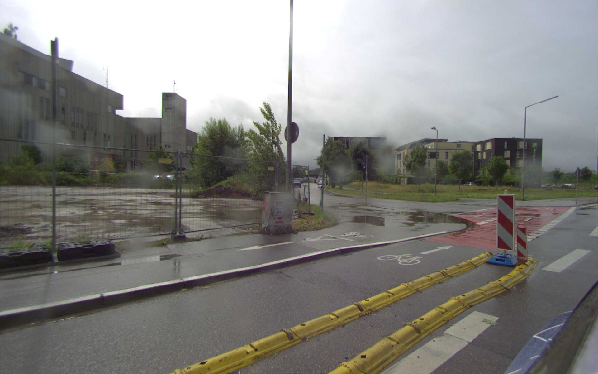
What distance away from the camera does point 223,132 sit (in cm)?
3778

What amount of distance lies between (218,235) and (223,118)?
31562mm

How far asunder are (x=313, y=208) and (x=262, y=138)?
8056 mm

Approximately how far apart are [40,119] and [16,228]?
2761 inches

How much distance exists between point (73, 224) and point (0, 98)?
63.9m

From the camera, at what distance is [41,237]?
7.20 metres

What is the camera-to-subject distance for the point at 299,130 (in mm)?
8971

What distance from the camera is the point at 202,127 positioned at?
39.1m

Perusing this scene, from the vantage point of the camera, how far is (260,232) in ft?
26.8

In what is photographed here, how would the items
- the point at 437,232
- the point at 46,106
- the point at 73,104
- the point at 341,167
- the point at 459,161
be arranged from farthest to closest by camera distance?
1. the point at 73,104
2. the point at 46,106
3. the point at 459,161
4. the point at 341,167
5. the point at 437,232

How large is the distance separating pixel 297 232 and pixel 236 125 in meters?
33.1

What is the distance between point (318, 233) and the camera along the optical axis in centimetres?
847

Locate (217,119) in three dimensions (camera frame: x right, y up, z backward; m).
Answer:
(-9.38, 7.42, -37.38)

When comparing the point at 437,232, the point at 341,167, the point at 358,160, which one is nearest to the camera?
the point at 437,232

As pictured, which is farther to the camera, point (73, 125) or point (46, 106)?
point (73, 125)

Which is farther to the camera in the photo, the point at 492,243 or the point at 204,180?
the point at 204,180

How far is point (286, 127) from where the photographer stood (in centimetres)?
901

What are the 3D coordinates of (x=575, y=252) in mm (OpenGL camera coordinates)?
(6075, -1431, -6698)

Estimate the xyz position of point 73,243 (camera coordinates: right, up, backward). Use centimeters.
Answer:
(-387, -102, -542)

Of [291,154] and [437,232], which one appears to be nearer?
[291,154]

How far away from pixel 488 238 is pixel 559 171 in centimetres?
8097

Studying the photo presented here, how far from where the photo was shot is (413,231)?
30.8 feet

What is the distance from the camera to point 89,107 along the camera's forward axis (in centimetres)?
7477
